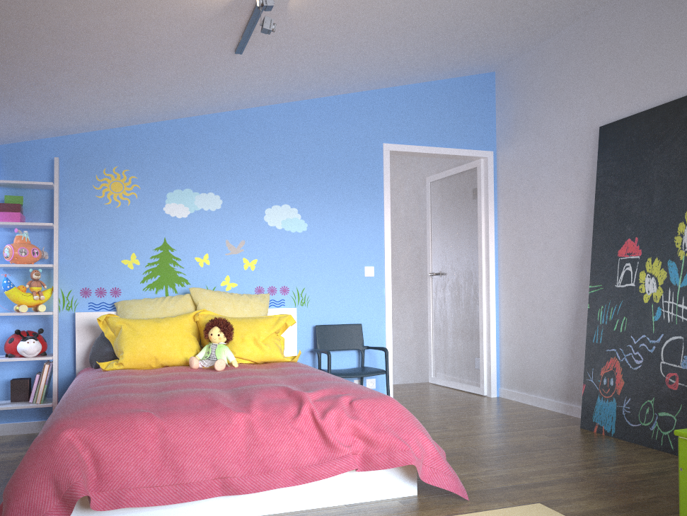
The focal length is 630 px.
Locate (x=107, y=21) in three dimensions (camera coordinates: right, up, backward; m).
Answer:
(-1.02, 1.02, -2.77)

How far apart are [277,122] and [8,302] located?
2287 millimetres

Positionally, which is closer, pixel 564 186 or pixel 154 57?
pixel 154 57

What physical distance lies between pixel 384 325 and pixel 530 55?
96.3 inches

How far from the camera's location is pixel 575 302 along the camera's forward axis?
450 cm

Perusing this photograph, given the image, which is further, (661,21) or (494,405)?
(494,405)

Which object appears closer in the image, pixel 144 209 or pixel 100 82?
pixel 100 82

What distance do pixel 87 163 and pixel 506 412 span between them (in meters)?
3.52

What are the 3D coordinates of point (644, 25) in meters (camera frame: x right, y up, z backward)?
(1.87, 1.44, -3.97)

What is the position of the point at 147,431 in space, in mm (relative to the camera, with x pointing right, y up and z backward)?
(-771, -682, -2436)

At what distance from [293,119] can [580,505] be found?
3432 mm

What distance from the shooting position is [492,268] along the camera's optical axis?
213 inches

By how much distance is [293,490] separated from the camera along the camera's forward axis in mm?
2577

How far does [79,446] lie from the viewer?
7.65ft

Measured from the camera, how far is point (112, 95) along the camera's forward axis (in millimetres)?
3769

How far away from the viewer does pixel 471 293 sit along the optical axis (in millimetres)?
5620

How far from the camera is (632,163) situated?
3946 mm

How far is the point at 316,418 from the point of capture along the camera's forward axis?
2.62 metres

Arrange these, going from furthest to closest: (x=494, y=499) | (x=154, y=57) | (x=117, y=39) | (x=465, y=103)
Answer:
(x=465, y=103)
(x=154, y=57)
(x=117, y=39)
(x=494, y=499)

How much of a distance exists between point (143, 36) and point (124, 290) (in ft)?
6.53

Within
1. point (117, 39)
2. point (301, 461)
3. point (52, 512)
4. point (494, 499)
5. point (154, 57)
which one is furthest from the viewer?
point (154, 57)

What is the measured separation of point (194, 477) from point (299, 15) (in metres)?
2.25

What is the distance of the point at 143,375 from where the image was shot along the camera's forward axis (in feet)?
11.6
